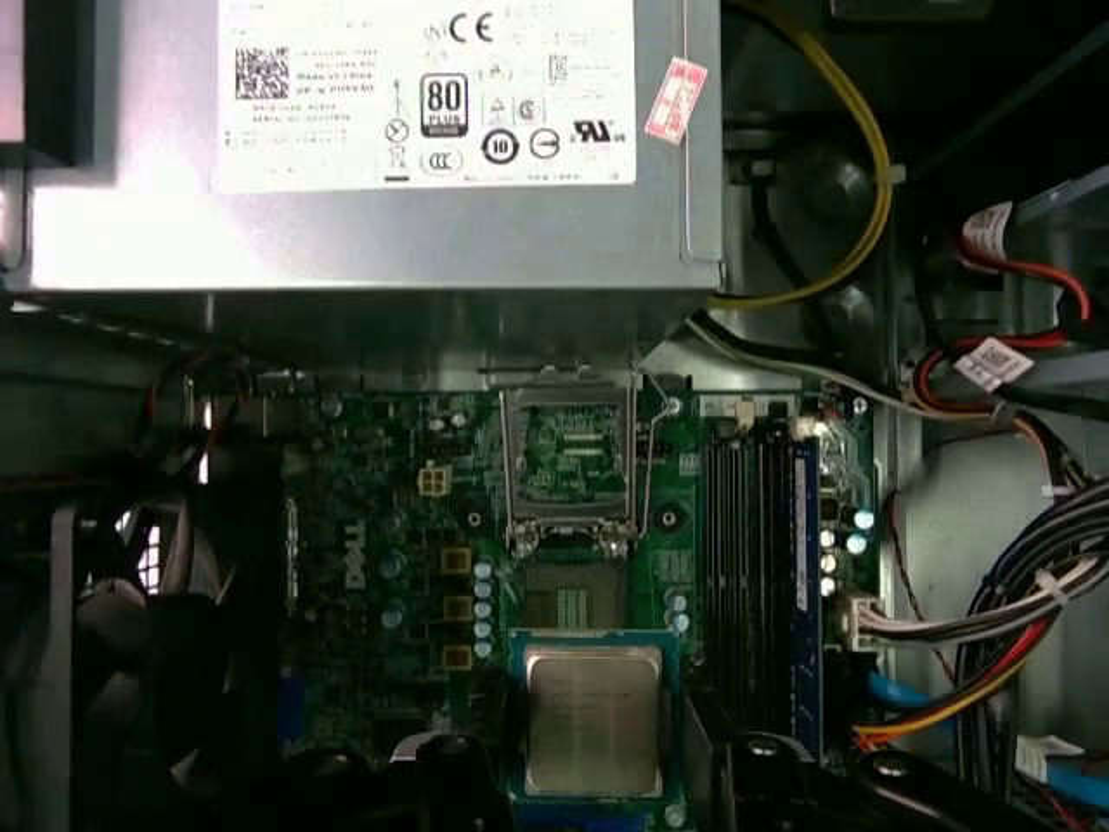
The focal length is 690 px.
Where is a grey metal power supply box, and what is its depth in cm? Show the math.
Pixel: (441, 169)
Endpoints: (37, 181), (721, 181)
Apparent size = 721 - 37 = 684 px
Physical size: about 12.6 cm
Distance from the camera = focal length * physical size / apparent size = 690 * 12.6 / 684 = 12.7 cm
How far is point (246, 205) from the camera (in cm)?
12.6
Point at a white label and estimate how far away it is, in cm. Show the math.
Pixel: (343, 94)
Endpoints: (219, 96), (635, 96)
Apparent size = 635 - 219 = 416 px
Physical size: about 7.7 cm
Distance from the camera = focal length * physical size / apparent size = 690 * 7.7 / 416 = 12.8 cm
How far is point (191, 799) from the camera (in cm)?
17.6
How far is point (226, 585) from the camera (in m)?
0.196
